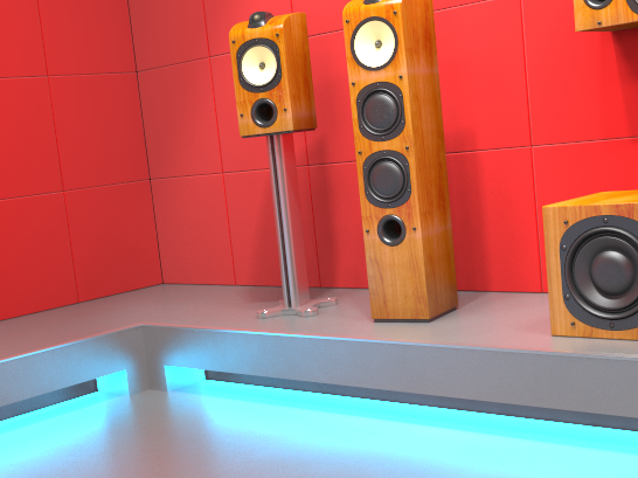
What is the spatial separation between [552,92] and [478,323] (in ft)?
2.74

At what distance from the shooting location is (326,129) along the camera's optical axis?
4122 mm

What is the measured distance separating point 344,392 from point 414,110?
957 millimetres

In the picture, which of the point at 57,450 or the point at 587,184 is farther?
the point at 587,184

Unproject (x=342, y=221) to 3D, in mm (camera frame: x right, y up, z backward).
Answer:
(93, 68, -4135)

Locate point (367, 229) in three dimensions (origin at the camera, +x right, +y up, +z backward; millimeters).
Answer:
(153, 29, -3330)

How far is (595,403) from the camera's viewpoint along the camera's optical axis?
2648 millimetres

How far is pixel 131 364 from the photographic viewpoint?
3.76 metres

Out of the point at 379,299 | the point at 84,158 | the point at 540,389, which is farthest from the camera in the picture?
the point at 84,158

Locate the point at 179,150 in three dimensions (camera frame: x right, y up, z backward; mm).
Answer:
(-636, 403, -4706)

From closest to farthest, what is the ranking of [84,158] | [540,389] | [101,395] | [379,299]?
[540,389] → [379,299] → [101,395] → [84,158]

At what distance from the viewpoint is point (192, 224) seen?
4.72 m

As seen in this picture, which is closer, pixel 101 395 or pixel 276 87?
pixel 276 87

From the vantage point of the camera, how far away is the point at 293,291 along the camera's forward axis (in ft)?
12.1

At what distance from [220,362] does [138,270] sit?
1.38 metres

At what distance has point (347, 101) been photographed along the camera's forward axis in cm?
403

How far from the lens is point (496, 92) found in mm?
3615

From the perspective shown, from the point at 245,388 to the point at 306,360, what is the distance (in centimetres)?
50

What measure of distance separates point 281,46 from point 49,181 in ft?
4.73

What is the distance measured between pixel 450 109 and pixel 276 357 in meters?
1.10

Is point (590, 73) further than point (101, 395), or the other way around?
point (101, 395)

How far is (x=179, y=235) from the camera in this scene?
4.79 m

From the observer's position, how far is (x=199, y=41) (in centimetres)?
452
